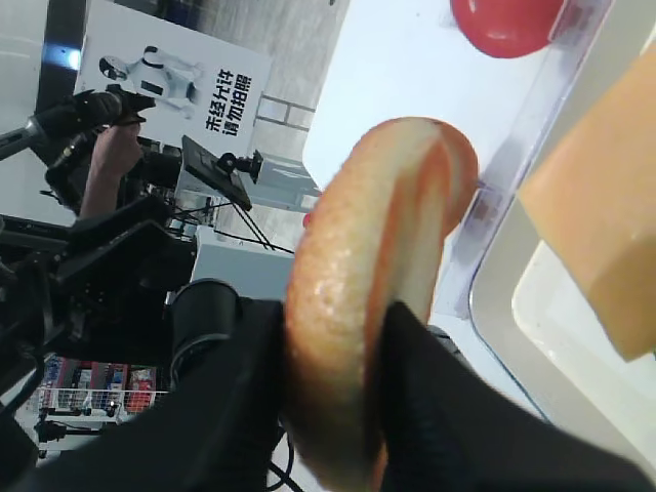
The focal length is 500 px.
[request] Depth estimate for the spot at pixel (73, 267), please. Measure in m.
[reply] 0.356 meters
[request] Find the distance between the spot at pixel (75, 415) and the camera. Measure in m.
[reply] 3.503 meters
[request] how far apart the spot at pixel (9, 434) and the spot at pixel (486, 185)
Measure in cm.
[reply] 44.7 centimeters
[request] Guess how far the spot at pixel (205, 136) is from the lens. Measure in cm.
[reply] 294.3 centimeters
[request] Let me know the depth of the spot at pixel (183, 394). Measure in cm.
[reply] 7.8 centimeters
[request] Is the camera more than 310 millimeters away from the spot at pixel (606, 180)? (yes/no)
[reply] no
